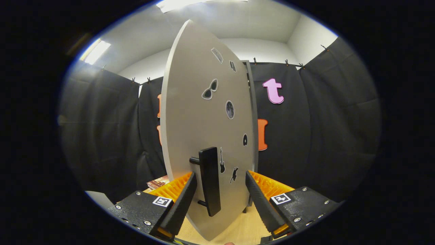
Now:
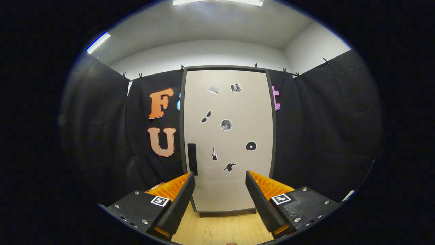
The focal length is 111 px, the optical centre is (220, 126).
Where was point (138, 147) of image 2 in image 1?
[148, 144]
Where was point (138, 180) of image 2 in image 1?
[148, 174]
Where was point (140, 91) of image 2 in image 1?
[149, 93]
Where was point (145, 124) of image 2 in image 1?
[154, 122]
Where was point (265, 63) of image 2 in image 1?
[268, 57]
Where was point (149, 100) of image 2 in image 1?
[157, 100]
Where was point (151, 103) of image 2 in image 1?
[159, 103]
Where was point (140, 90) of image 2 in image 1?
[149, 92]
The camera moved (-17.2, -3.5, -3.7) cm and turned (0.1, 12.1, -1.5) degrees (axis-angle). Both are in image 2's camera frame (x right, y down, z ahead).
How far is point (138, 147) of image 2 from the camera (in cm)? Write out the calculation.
Same point in image 1: (148, 144)
Lens distortion: too large to triangulate
Depth by eye ≈ 83.1 cm
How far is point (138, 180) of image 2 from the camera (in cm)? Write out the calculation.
Same point in image 1: (148, 174)
Lens distortion: too large to triangulate
Depth by eye ≈ 73.1 cm
